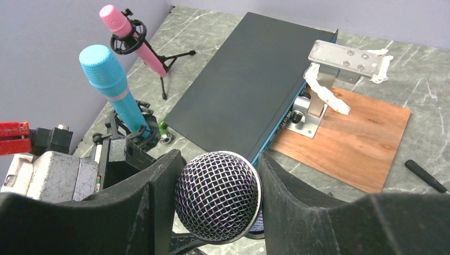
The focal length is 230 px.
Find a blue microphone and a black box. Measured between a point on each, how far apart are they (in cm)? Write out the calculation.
Blue microphone: at (109, 80), depth ≈ 29.0 cm
Black box: at (250, 85), depth ≈ 61.6 cm
Gap across the image ≈ 21.5 cm
Depth gap = 61.6 - 29.0 = 32.6 cm
Straight-line distance = √(gap across the image² + depth gap²) = √(21.5² + 32.6²) = 39.1 cm
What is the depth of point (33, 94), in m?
0.65
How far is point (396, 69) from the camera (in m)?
0.58
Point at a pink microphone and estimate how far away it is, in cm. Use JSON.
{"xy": [128, 30], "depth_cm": 52.0}
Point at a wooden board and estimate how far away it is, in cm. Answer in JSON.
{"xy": [355, 138], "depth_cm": 53.4}
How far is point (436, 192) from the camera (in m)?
0.46
